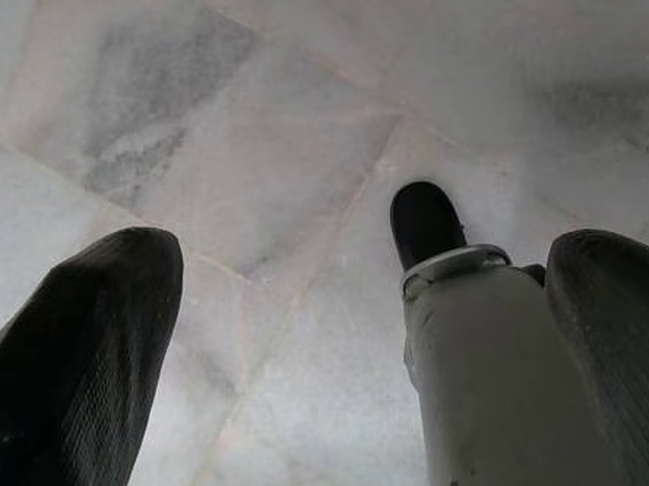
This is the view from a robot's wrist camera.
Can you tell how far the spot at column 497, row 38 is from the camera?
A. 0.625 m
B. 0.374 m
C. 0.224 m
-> A
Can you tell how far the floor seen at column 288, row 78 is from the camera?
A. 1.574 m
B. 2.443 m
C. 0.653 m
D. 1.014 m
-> C
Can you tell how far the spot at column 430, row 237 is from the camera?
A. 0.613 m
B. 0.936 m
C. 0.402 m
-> A
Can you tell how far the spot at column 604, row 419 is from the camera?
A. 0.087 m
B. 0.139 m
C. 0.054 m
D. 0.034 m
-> A
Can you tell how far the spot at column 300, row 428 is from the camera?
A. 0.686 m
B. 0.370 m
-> A
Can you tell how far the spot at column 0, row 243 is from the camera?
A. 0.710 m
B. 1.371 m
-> A
